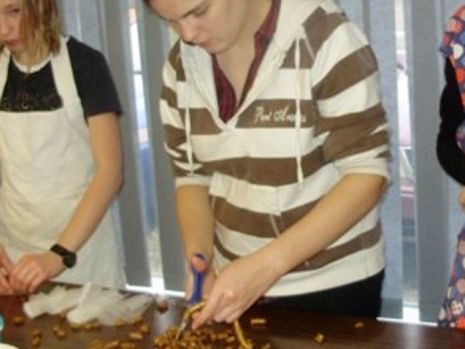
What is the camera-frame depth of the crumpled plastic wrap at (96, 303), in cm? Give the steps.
Edges: (22, 305), (152, 302)
Real span across the view ≈ 25.6 cm
Span in pixels = √((152 − 22)² + (305 − 302)²) = 130 px
Focal length ≈ 810 px
Distance = focal length × real span / span in pixels = 810 × 25.6 / 130 = 159.5 cm
